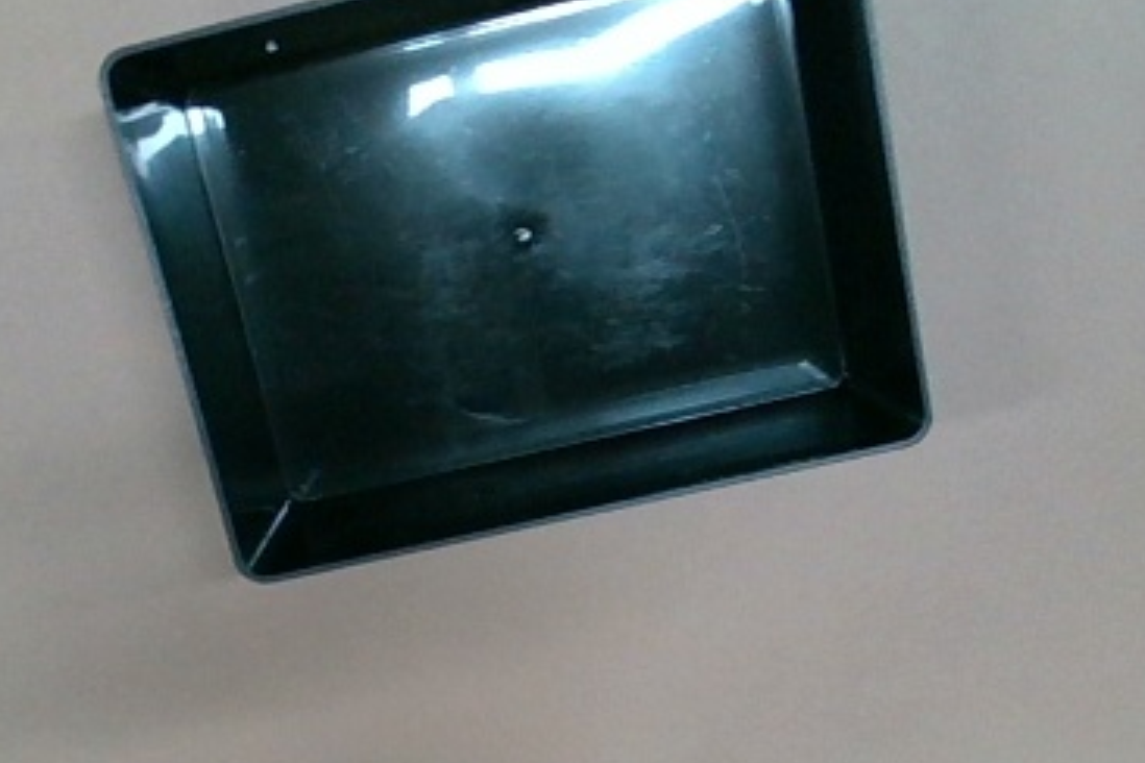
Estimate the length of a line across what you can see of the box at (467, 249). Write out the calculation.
True size ≈ 32.8 cm
Endpoints: (174, 313), (889, 158)
Size in the image = √((889 − 174)² + (313 − 158)²) = 732 px
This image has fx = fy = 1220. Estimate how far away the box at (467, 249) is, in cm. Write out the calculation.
Depth = focal length × true size / size in the image = 1220 × 32.8 / 732 = 54.7 cm
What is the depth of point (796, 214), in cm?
60.5
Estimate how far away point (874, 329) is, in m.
0.58
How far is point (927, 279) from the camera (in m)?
0.61
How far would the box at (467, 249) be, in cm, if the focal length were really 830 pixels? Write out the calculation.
Depth = focal length × true size / size in the image = 830 × 32.8 / 732 = 37.2 cm
